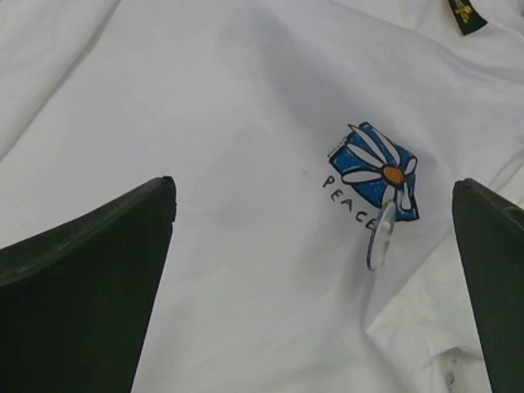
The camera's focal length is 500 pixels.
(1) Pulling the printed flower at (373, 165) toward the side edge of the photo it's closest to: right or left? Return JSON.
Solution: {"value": "right"}
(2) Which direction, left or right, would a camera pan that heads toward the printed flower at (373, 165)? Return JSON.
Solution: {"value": "right"}
